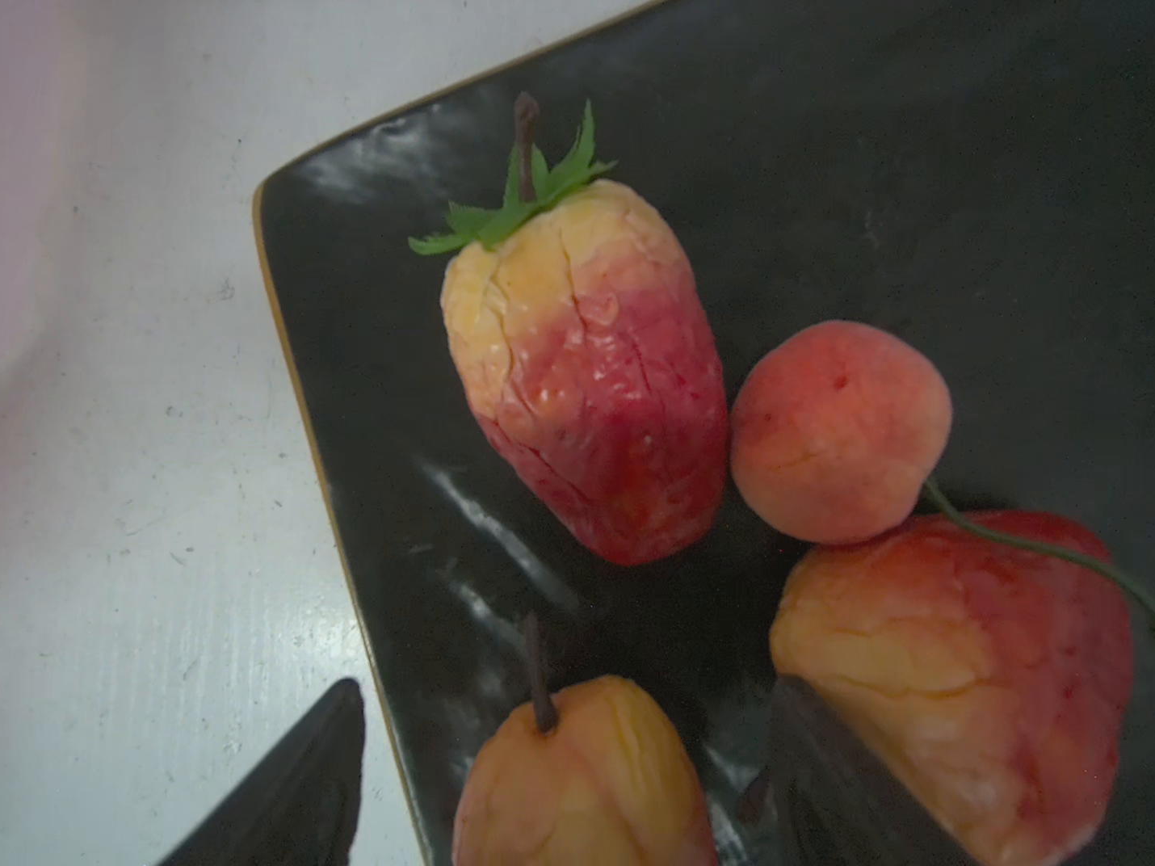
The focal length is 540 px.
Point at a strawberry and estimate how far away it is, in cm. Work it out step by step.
Pixel: (581, 367)
Opposite edges: (512, 151), (659, 557)
Size in the image = √((659 - 512)² + (557 - 151)²) = 432 px
Physical size ≈ 8.3 cm
Distance = focal length · physical size / size in the image = 540 · 8.3 / 432 = 10.4 cm
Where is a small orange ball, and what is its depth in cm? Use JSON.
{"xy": [837, 434], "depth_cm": 9.9}
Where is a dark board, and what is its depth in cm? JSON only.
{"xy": [899, 149], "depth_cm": 12.5}
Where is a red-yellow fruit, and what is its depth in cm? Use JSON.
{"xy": [966, 652], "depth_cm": 8.8}
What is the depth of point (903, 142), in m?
0.12
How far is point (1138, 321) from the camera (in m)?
0.12
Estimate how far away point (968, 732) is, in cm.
8.4
